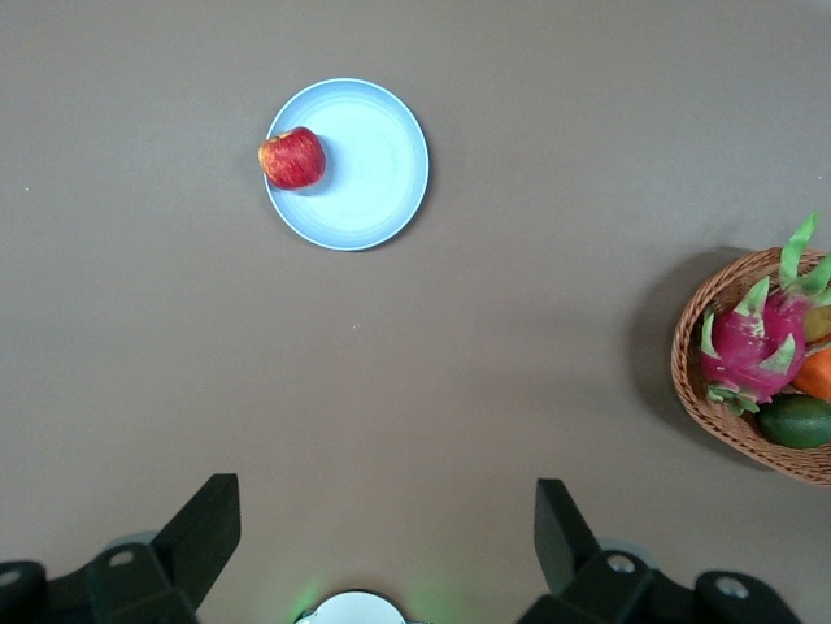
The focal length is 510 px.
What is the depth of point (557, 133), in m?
0.61
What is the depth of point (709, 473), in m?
0.68
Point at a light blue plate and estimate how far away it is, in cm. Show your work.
Pixel: (366, 170)
Opposite edges: (346, 78), (346, 250)
Apparent span = 250 - 78 = 172 px
Real span ≈ 20.0 cm
Distance from the camera = focal length × real span / apparent span = 510 × 20.0 / 172 = 59.3 cm
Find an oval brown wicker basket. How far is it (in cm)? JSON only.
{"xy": [695, 391], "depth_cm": 60.7}
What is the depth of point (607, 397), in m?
0.67
